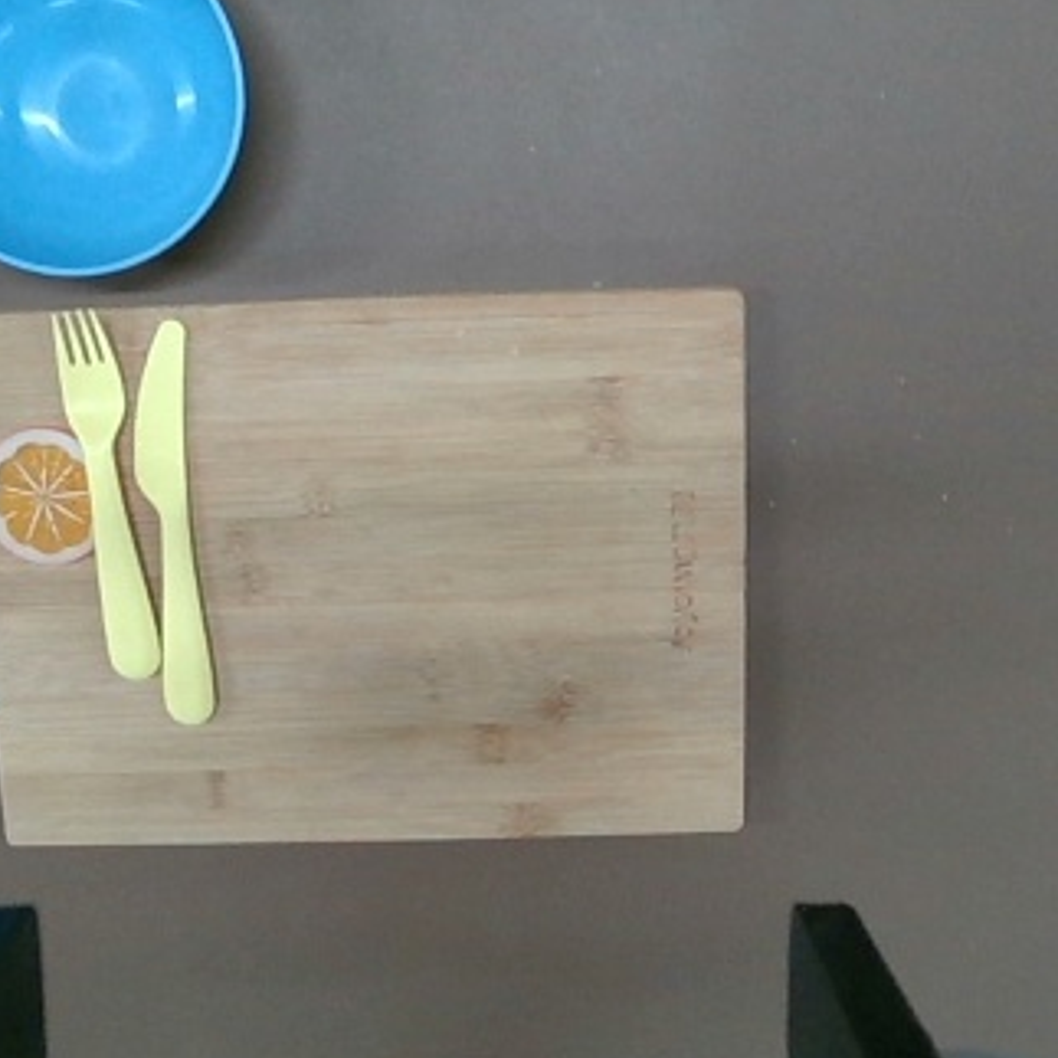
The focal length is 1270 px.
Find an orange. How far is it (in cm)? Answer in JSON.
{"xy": [34, 486], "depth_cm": 53.2}
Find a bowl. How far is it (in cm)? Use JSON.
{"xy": [63, 60], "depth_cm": 50.0}
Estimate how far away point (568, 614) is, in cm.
54.1
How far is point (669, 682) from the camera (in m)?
0.545
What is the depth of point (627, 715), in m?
0.549
